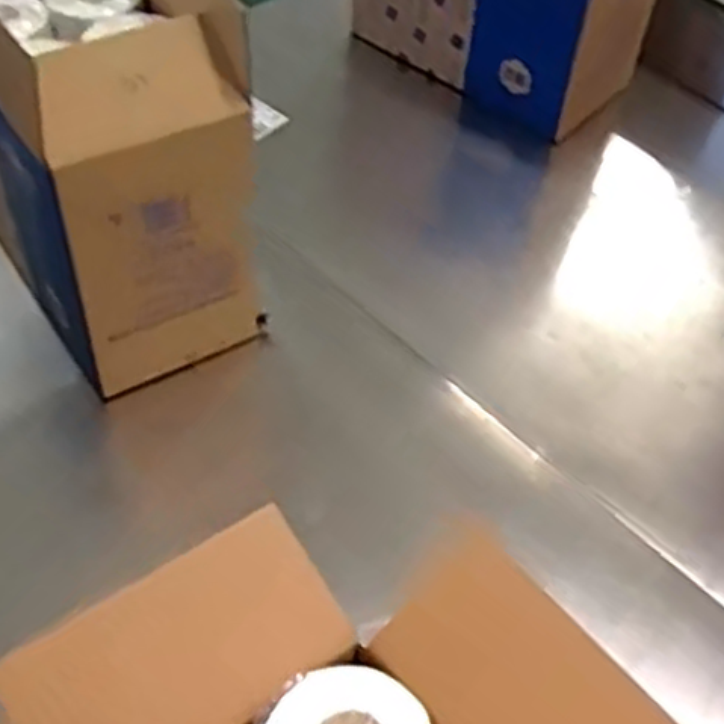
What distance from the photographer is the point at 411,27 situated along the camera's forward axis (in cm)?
160.6

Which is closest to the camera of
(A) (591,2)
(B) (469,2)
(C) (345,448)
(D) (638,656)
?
(D) (638,656)

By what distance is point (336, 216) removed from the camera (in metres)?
1.661

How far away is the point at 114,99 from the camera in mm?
940

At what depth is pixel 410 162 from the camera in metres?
1.696

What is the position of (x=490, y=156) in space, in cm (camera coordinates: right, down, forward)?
(21.1, -33.4, 165.0)

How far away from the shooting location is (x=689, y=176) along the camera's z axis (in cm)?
198.8

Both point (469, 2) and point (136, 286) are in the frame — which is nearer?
point (136, 286)

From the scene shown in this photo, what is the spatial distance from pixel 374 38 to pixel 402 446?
79.6 centimetres

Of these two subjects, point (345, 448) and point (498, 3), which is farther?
point (498, 3)

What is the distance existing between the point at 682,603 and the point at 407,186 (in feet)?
2.937

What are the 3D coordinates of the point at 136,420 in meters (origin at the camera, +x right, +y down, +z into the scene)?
(-0.259, 0.068, 1.188)

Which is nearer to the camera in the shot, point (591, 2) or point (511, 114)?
point (591, 2)

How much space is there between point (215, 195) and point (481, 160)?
0.721 meters

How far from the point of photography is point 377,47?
1652mm

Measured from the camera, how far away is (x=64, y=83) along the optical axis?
0.901 meters

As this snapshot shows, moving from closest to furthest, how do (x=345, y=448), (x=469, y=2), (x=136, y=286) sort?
(x=136, y=286), (x=345, y=448), (x=469, y=2)

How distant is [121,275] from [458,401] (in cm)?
41.5

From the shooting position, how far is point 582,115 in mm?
1536

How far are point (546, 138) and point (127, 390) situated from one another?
793 millimetres

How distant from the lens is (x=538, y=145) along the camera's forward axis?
1.606 meters

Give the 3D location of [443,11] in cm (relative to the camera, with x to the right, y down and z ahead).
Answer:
(12.7, -53.7, 156.4)

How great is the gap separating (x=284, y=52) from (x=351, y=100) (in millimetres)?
132
